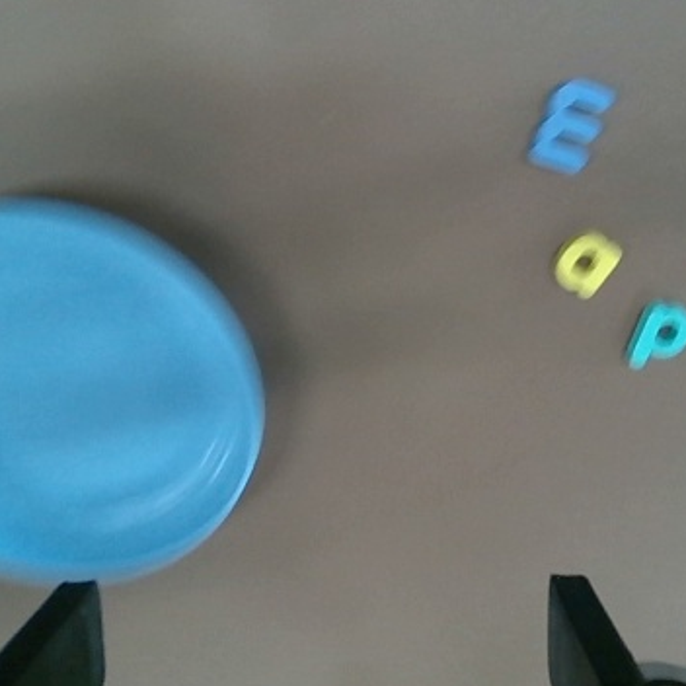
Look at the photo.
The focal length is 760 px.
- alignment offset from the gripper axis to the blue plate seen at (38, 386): 15 cm left; 1 cm up
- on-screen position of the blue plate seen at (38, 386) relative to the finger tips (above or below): above
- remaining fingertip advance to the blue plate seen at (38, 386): 20 cm
